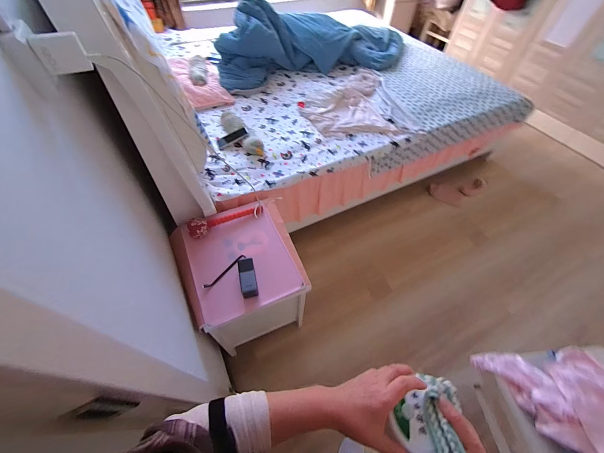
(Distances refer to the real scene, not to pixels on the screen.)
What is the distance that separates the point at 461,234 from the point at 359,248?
0.647 meters

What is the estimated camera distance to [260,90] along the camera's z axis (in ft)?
5.153

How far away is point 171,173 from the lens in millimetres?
831

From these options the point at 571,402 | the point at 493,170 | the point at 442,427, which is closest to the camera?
the point at 442,427

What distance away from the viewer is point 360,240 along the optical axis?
157.1cm

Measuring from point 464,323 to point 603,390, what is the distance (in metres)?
0.584

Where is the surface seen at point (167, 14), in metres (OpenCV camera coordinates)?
(-1.063, -1.677, 2.059)

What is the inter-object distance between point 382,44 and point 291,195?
1.451 metres

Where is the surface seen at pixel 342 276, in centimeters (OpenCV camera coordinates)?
(22.6, 27.8, 145.0)

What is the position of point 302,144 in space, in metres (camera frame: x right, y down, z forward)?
(0.000, -0.407, 1.296)

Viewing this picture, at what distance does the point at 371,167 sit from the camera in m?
1.378

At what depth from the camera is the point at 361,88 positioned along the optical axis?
5.133 feet

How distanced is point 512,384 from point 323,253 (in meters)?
0.935

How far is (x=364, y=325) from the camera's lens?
4.058 ft

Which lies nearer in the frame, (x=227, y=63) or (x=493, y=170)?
(x=227, y=63)

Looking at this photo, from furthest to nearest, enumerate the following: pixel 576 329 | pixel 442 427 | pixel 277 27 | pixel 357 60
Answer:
pixel 357 60 > pixel 277 27 > pixel 576 329 > pixel 442 427

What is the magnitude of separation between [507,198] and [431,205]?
585mm

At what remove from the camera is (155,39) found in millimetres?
803

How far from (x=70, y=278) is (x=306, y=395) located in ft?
1.183

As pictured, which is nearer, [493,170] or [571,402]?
[571,402]

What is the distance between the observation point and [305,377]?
3.991 feet

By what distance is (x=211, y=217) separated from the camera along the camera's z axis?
0.996 metres

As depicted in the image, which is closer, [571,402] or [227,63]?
[571,402]
